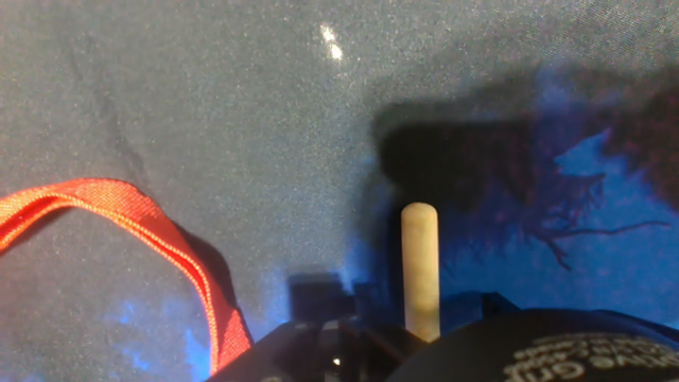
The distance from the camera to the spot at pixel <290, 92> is 0.198m.
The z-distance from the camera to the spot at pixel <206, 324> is 0.220m.
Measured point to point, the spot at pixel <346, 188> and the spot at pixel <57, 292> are 0.138m apart.
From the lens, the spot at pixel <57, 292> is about 0.216m away.
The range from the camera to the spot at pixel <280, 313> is 0.218m.
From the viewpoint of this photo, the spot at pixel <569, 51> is 0.195m away.
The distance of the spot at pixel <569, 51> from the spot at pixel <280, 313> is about 0.166m.
